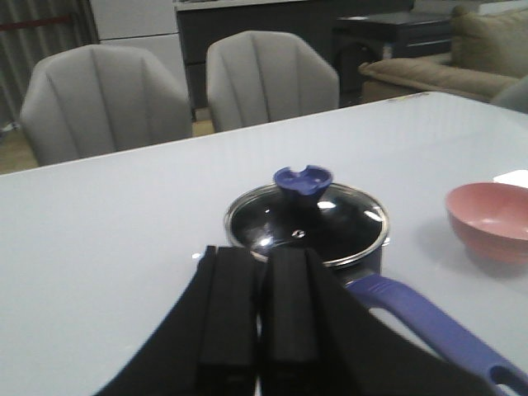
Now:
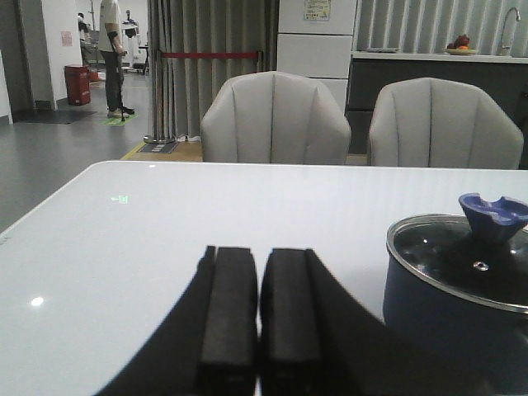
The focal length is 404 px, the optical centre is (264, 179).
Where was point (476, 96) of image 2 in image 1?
[293, 44]
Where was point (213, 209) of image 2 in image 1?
[52, 225]
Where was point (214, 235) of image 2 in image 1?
[59, 256]
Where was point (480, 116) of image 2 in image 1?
[300, 62]
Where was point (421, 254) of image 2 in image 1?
[252, 235]
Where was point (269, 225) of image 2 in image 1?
[118, 227]
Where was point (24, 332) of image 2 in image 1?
out of view
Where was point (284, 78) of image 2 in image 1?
[104, 51]
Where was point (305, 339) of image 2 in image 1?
on the gripper
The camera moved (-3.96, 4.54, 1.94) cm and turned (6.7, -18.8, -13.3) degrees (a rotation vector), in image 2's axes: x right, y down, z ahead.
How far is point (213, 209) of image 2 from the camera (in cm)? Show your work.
Same point in image 1: (52, 225)
Lens distortion: small
With the camera's turn undone = (52, 225) rotated by (-6.7, 18.8, 13.3) degrees = (189, 235)
Shift in y = 235 - 209 = 26 px
Pixels from centre = 235 - 179 = 56 px
Depth = (focal length * move down - pixels from centre * move ahead) / shift = (404 * 4.54 - 56 * 1.94) / 26 = (1834.16 - 108.64) / 26 = 1725.52 / 26 = 66.4 cm
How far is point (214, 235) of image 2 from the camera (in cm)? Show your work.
Same point in image 1: (59, 256)
Lens distortion: small
With the camera's turn undone = (59, 256) rotated by (-6.7, 18.8, 13.3) degrees = (187, 264)
Shift in y = 264 - 235 = 29 px
Pixels from centre = 264 - 179 = 85 px
Depth = (focal length * move down - pixels from centre * move ahead) / shift = (404 * 4.54 - 85 * 1.94) / 29 = (1834.16 - 164.9) / 29 = 1669.26 / 29 = 57.6 cm
